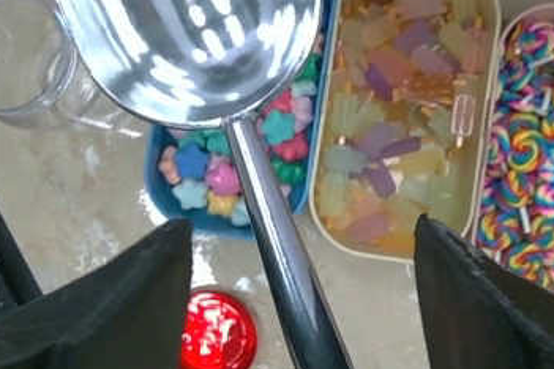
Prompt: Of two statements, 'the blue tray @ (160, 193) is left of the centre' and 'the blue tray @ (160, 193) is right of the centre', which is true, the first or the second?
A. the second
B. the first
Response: B

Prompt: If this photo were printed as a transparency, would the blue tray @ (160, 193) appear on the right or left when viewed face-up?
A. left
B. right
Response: A

